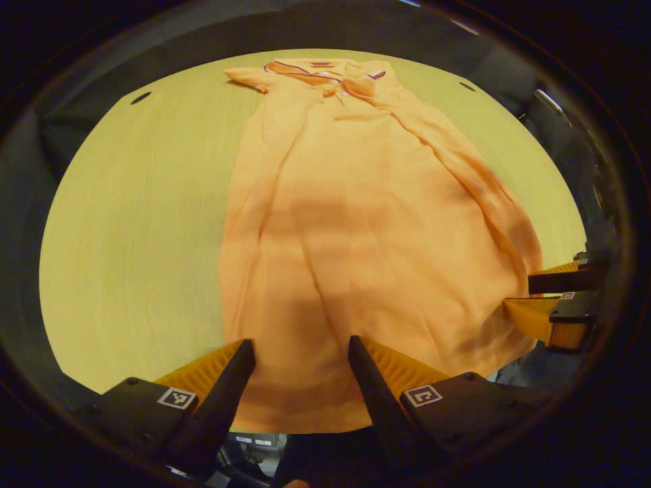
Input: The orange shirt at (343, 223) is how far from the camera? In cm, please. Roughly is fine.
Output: Close to 16 centimetres.
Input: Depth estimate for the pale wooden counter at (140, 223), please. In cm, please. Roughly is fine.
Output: Depth: 15 centimetres.
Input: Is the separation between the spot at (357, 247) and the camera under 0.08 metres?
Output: No
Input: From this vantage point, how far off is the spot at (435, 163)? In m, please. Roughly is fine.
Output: The camera is 0.20 metres from the spot at (435, 163).
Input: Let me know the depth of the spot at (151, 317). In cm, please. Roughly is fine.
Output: 12 centimetres, roughly.
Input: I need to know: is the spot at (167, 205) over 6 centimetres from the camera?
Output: Yes
